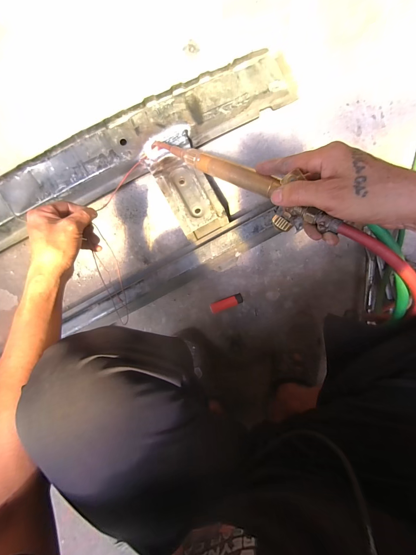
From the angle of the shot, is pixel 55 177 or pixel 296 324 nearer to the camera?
pixel 55 177

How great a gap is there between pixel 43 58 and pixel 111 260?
19.51 inches

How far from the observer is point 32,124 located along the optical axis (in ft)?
1.826

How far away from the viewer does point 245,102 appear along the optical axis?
47.5 cm

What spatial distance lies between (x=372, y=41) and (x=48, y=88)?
2.515 feet

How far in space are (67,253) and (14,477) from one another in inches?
9.17

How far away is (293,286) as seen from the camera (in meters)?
0.598

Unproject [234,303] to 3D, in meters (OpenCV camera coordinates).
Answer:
(0.062, 0.060, 0.582)

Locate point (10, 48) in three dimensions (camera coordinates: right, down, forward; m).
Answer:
(-0.452, -0.526, 0.522)

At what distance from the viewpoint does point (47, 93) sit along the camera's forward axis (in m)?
0.553

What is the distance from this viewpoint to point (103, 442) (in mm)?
207

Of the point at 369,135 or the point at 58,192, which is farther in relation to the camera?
the point at 369,135

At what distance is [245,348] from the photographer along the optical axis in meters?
0.598

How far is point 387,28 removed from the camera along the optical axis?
547 millimetres

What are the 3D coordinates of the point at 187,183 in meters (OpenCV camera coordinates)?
(-0.043, -0.196, 0.495)

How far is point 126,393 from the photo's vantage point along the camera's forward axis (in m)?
0.222

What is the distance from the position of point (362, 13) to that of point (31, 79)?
78.8 centimetres

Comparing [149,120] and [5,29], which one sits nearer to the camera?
[149,120]

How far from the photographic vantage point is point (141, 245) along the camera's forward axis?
1.886 ft

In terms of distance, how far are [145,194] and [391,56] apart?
0.651 metres

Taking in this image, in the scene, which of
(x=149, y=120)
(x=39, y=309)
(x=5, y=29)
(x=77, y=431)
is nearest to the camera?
(x=77, y=431)

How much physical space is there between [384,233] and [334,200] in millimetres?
72

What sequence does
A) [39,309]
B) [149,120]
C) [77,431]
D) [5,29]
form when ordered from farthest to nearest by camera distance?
[5,29] → [149,120] → [39,309] → [77,431]
